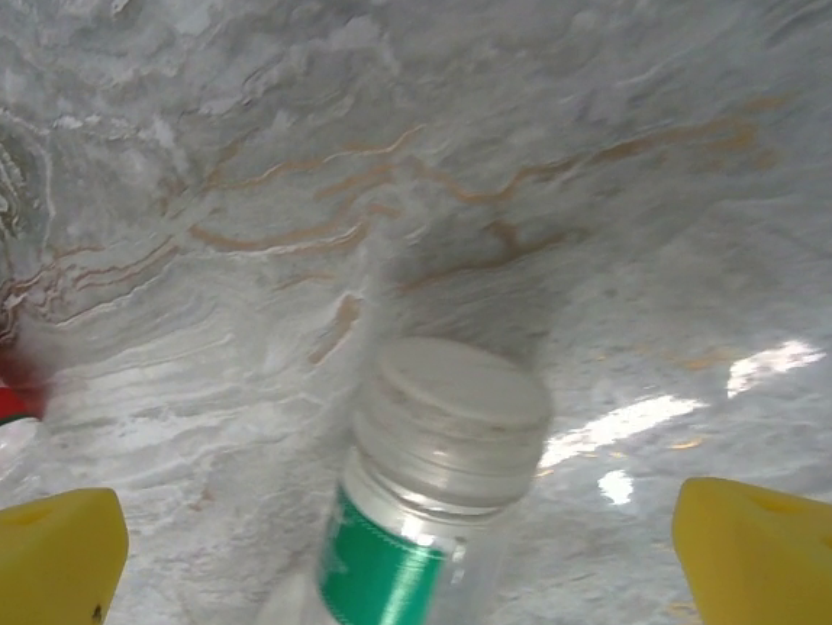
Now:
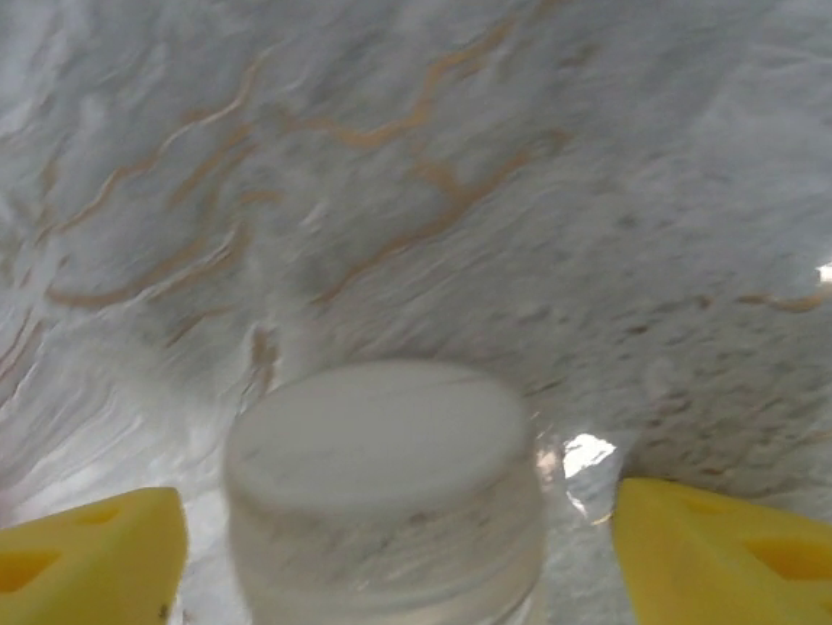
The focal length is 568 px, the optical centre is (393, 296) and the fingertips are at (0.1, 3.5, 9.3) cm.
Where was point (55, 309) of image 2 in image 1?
[193, 242]
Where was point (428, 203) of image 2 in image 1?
[493, 248]
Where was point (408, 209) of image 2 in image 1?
[479, 247]
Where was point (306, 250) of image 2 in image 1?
[403, 253]
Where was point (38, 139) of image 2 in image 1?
[231, 125]
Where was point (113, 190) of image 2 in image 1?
[276, 175]
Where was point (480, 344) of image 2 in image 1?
[498, 343]
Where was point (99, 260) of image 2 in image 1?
[245, 217]
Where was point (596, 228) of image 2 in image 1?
[591, 291]
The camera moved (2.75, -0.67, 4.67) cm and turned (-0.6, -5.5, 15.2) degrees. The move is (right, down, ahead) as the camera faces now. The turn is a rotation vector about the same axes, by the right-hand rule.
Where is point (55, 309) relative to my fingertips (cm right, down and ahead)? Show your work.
Same point in image 1: (193, 242)
Lens distortion: small
Corrected for the turn = (193, 242) rotated by (0.6, 5.5, -15.2) degrees = (244, 283)
Disparity in x = 244 - 55 = 189 px
Pixels from centre = 244 - 393 = -149 px
Depth = (focal length · move right - pixels from centre · move ahead) / disparity = (568 · 2.75 - (-149) · 4.67) / 189 = (1562 - (-695.83)) / 189 = 2257.83 / 189 = 11.9 cm
Right of the camera = (x - centre x) · depth / focal length = (55 - 393) · 11.9 / 568 = -7.1 cm
Down from the camera = (y - centre y) · depth / focal length = (309 - 296) · 11.9 / 568 = 0.3 cm
Offset = (right, down, depth) - fingertips = (-7.1, 0.3, 11.9) - (0.1, 3.5, 9.3) = (-7.2, -3.2, 2.6) cm
Between the fingers? no
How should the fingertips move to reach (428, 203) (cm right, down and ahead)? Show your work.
Same point in image 1: (493, 248)
Lens distortion: small
Corrected for the turn = (493, 248) rotated by (0.6, 5.5, -15.2) degrees = (532, 209)
Disparity in x = 532 - 428 = 104 px
Pixels from centre = 532 - 393 = 139 px
Depth = (focal length · move right - pixels from centre · move ahead) / disparity = (568 · 2.75 - 139 · 4.67) / 104 = (1562 - 649.13) / 104 = 912.87 / 104 = 8.8 cm
Right of the camera = (x - centre x) · depth / focal length = (428 - 393) · 8.8 / 568 = 0.5 cm
Down from the camera = (y - centre y) · depth / focal length = (203 - 296) · 8.8 / 568 = -1.4 cm
Offset = (right, down, depth) - fingertips = (0.5, -1.4, 8.8) - (0.1, 3.5, 9.3) = (0.4, -4.9, -0.5) cm
Between the fingers? no
